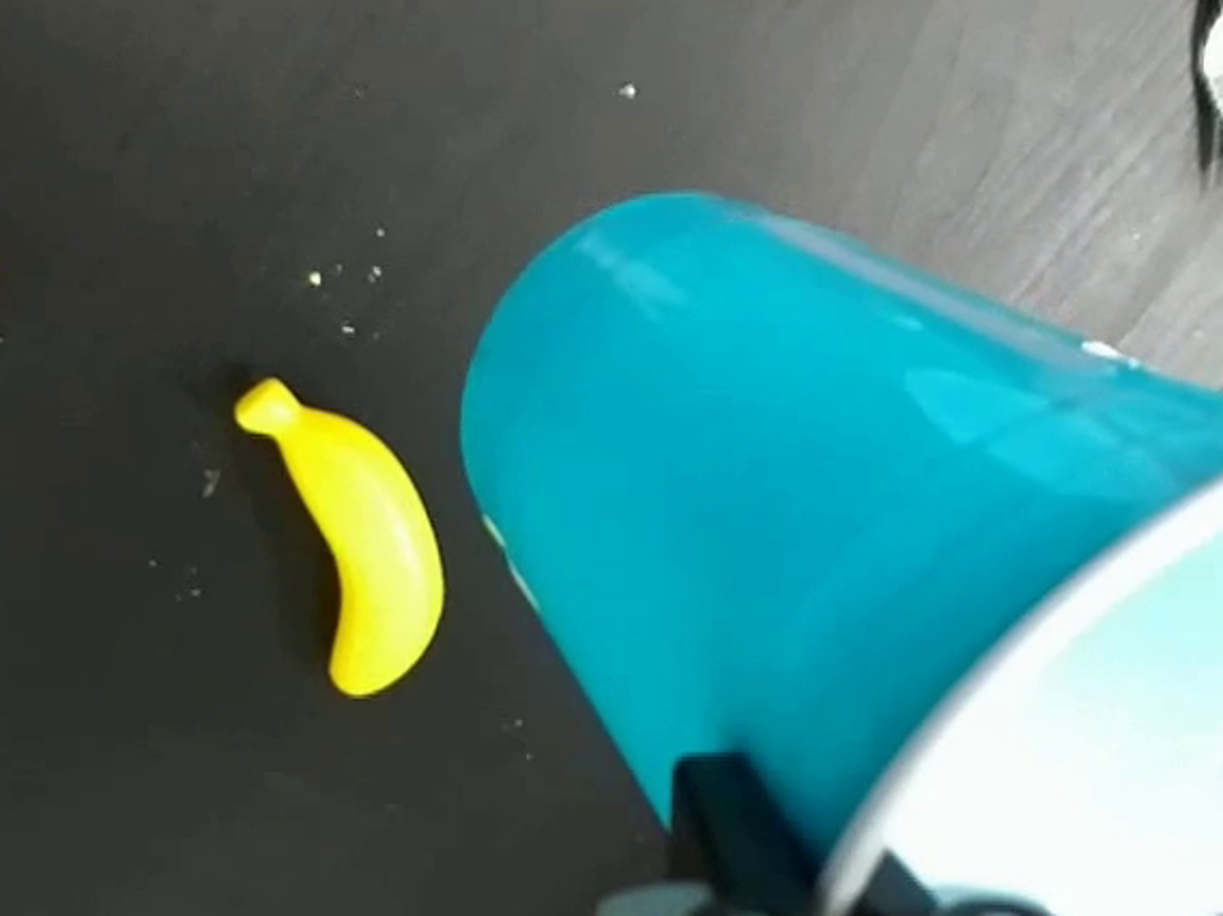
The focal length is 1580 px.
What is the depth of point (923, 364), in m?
0.168
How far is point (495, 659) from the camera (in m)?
0.498
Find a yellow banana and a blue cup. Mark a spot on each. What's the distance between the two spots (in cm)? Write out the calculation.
Yellow banana: pixel (357, 487), depth ≈ 43.1 cm
Blue cup: pixel (807, 461), depth ≈ 16.7 cm
Gap in the image plane ≈ 7.3 cm
Depth gap = 43.1 - 16.7 = 26.4 cm
Distance = √(gap in the image plane² + depth gap²) = √(7.3² + 26.4²) = 27.4 cm
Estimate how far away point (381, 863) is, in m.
0.527
